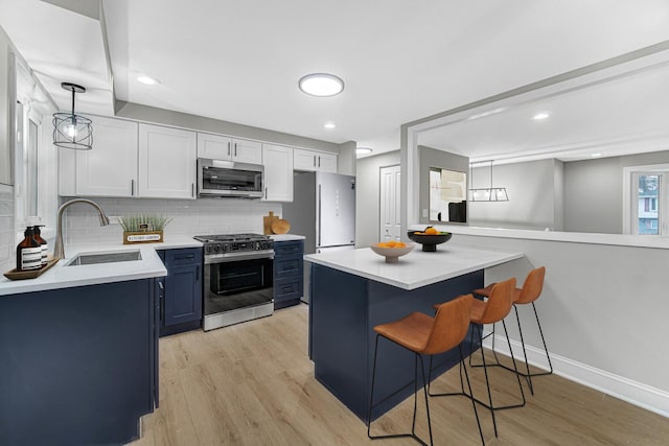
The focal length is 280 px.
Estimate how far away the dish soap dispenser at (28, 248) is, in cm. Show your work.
Opposite edges: (29, 226), (28, 271)
Actual span: about 21.7 cm
Span in the image = sqrt((29 - 28)^2 + (271 - 226)^2) = 45 px
Distance = focal length * actual span / span in the image = 280 * 21.7 / 45 = 135.0 cm
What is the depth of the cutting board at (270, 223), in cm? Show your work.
Opposite edges: (272, 211), (267, 235)
Actual span: about 35.3 cm
Span in the image = sqrt((272 - 267)^2 + (235 - 211)^2) = 25 px
Distance = focal length * actual span / span in the image = 280 * 35.3 / 25 = 395.4 cm
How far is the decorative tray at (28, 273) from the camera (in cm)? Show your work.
Opposite edges: (3, 274), (59, 260)
Actual span: about 26.9 cm
Span in the image = sqrt((59 - 3)^2 + (274 - 260)^2) = 58 px
Distance = focal length * actual span / span in the image = 280 * 26.9 / 58 = 129.9 cm
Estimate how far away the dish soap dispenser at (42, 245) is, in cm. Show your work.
Opposite edges: (37, 225), (46, 265)
Actual span: about 21.4 cm
Span in the image = sqrt((46 - 37)^2 + (265 - 225)^2) = 41 px
Distance = focal length * actual span / span in the image = 280 * 21.4 / 41 = 146.1 cm
